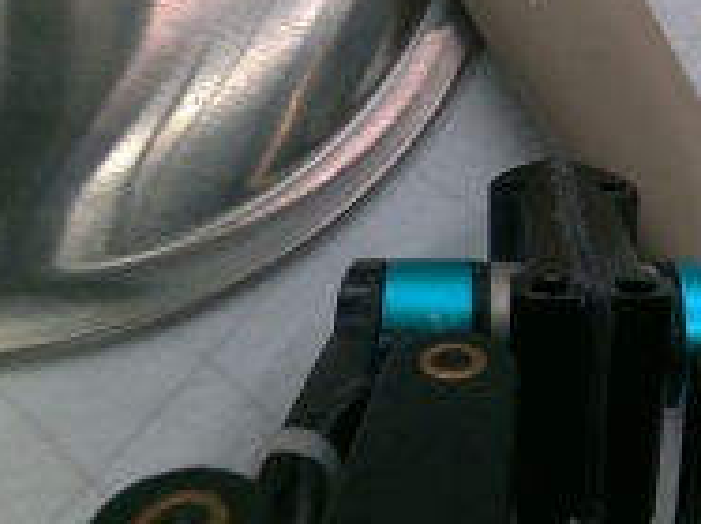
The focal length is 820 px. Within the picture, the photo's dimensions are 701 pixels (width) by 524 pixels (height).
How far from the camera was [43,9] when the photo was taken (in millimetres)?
125

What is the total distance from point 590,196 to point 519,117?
4.1 centimetres

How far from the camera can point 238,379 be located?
0.11m

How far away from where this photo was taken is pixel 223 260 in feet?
0.38

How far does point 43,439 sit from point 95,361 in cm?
1.1

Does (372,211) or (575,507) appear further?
(372,211)

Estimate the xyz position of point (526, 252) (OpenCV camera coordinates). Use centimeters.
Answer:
(1.7, -0.1, 7.8)

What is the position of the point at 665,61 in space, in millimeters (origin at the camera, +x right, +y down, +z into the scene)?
(40, -26, 98)

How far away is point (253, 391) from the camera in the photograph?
0.365ft

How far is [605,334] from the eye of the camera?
6.9cm

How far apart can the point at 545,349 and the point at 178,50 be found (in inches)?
3.12

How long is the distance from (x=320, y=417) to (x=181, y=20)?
79mm

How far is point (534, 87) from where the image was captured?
4.55 inches

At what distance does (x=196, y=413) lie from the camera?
0.11 m

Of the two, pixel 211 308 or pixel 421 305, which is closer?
pixel 421 305

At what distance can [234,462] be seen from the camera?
108 mm

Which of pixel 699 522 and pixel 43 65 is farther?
pixel 43 65

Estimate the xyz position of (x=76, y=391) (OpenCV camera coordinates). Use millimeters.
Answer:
(-35, 16, 114)

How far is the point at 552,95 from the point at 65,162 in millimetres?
68

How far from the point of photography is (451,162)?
0.12 metres
